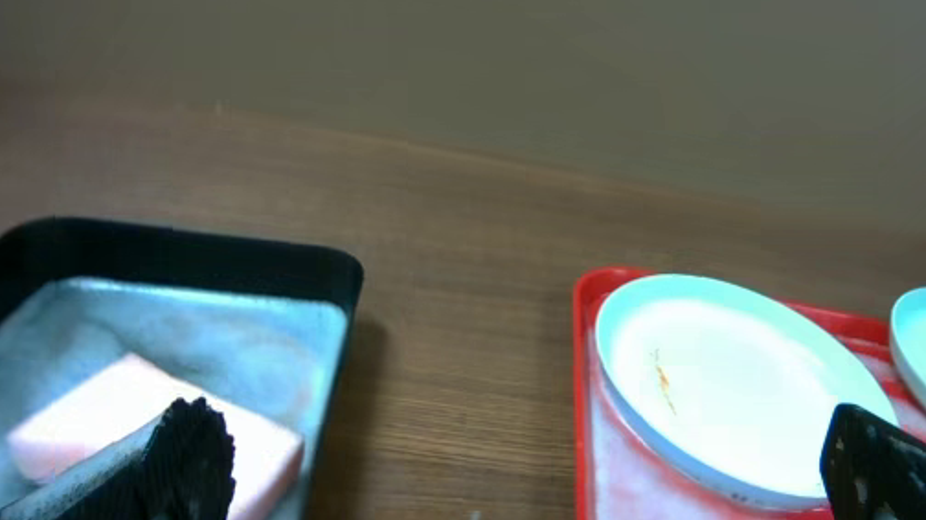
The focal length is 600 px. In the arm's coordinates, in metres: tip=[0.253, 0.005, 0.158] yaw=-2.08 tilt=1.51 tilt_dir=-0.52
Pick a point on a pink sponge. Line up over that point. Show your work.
Pink sponge: at (124, 397)
Where the gripper would land: below the picture
Offset right in the picture ≈ -0.140 m
Offset up in the picture ≈ 0.110 m
Picture right, in the arm's axes = (cos(yaw), sin(yaw)) = (cos(-2.08), sin(-2.08)) = (-0.487, -0.873)
Picture up, in the arm's axes = (-sin(yaw), cos(yaw)) = (0.873, -0.487)
Move = offset right · picture right + offset up · picture up = -0.140 · (-0.487, -0.873) + 0.110 · (0.873, -0.487) = (0.164, 0.069) m
Goal = tip + move = (0.253, 0.005) + (0.164, 0.069) = (0.417, 0.074) m
Distance to move = √(0.164² + 0.069²) = 0.178 m
Lined up to begin with (within 0.02 m)? 0.178 ≥ 0.02, so no
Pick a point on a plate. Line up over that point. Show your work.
Plate: at (732, 375)
Where the gripper would land: below the picture
Offset right in the picture ≈ 0.170 m
Offset up in the picture ≈ 0.222 m
Picture right, in the arm's axes = (cos(yaw), sin(yaw)) = (cos(-2.08), sin(-2.08)) = (-0.487, -0.873)
Picture up, in the arm's axes = (-sin(yaw), cos(yaw)) = (0.873, -0.487)
Move = offset right · picture right + offset up · picture up = 0.170 · (-0.487, -0.873) + 0.222 · (0.873, -0.487) = (0.111, -0.257) m
Goal = tip + move = (0.253, 0.005) + (0.111, -0.257) = (0.364, -0.252) m
Distance to move = √(0.111² + (-0.257)²) = 0.280 m
Lined up to begin with (within 0.02 m)? 0.280 ≥ 0.02, so no
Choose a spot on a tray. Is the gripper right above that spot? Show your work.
Tray: at (649, 513)
Where the gripper would land: below the picture
Offset right in the picture ≈ 0.096 m
Offset up in the picture ≈ 0.115 m
Picture right, in the arm's axes = (cos(yaw), sin(yaw)) = (cos(-2.08), sin(-2.08)) = (-0.487, -0.873)
Picture up, in the arm's axes = (-sin(yaw), cos(yaw)) = (0.873, -0.487)
Move = offset right · picture right + offset up · picture up = 0.096 · (-0.487, -0.873) + 0.115 · (0.873, -0.487) = (0.054, -0.140) m
Goal = tip + move = (0.253, 0.005) + (0.054, -0.140) = (0.307, -0.135) m
Distance to move = √(0.054² + (-0.140)²) = 0.150 m
Lined up (within 0.02 m)? 0.150 ≥ 0.02, so no
